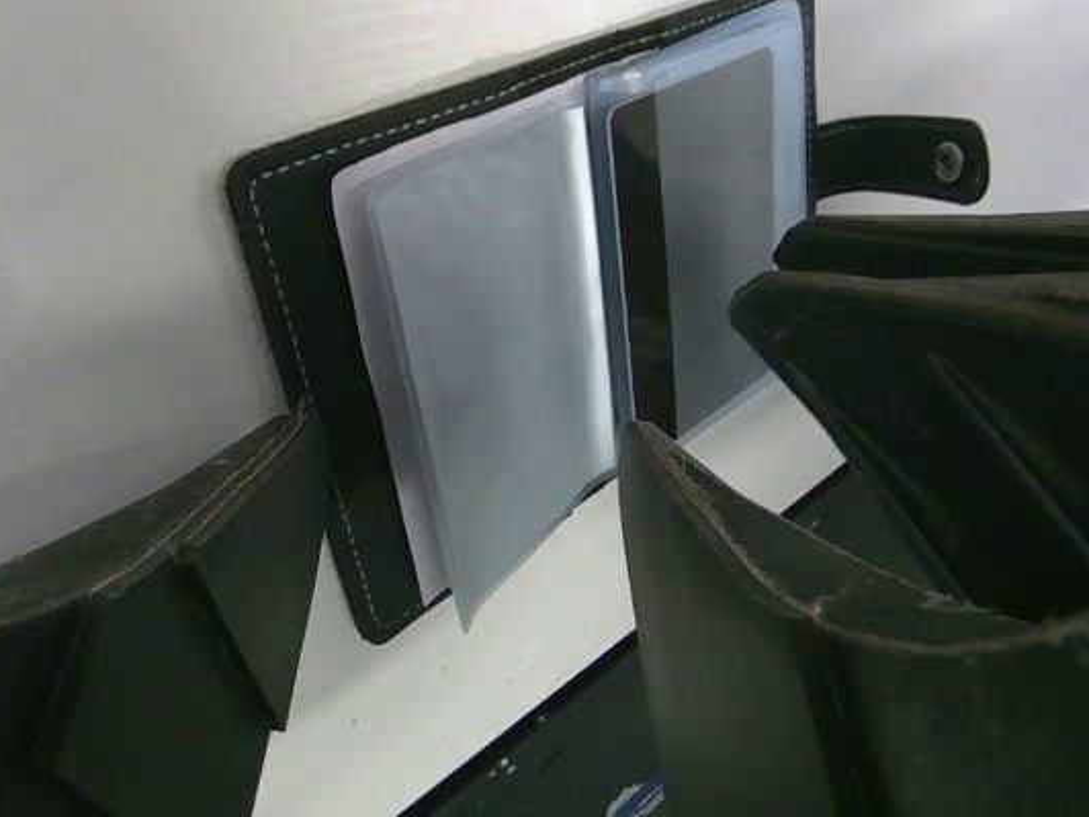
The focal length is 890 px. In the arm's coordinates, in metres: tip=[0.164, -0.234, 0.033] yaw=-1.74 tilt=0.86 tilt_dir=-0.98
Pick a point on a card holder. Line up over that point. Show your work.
Card holder: pixel (316, 265)
Where the gripper would land: (406, 399)
Error right in the picture ≈ -0.015 m
Error up in the picture ≈ 0.028 m
Picture right, in the arm's axes = (cos(yaw), sin(yaw)) = (cos(-1.74), sin(-1.74)) = (-0.168, -0.986)
Picture up, in the arm's axes = (-sin(yaw), cos(yaw)) = (0.986, -0.168)
Move = error right · picture right + error up · picture up = -0.015 · (-0.168, -0.986) + 0.028 · (0.986, -0.168) = (0.030, 0.010) m
New position = tip + move = (0.164, -0.234) + (0.030, 0.010) = (0.194, -0.224) m
Length of the move = √(0.030² + 0.010²) = 0.032 m
Lined up already (within 0.02 m)? 0.032 ≥ 0.02, so no
